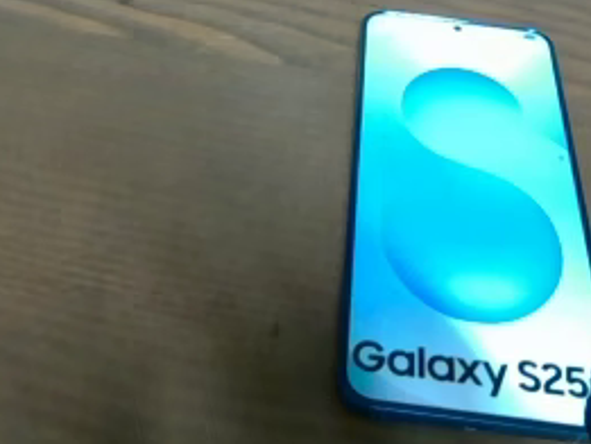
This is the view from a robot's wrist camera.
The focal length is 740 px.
- Let's figure out how wide the phone is. Give it in mm. No need to be exact. Just the number.
= 74
- How much distance separates the camera from the phone, in mm? No need to be exact. Just the number.
= 200
